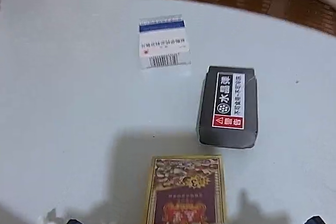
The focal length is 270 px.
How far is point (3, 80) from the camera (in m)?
0.316
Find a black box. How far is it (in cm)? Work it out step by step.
Pixel: (228, 107)
Opposite edges: (199, 105), (257, 109)
Span in the image = sqrt((257 - 199)^2 + (109 - 105)^2) = 58 px
Actual span ≈ 5.3 cm
Depth = focal length * actual span / span in the image = 270 * 5.3 / 58 = 24.7 cm
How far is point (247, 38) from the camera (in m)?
0.341
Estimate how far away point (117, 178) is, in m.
0.237
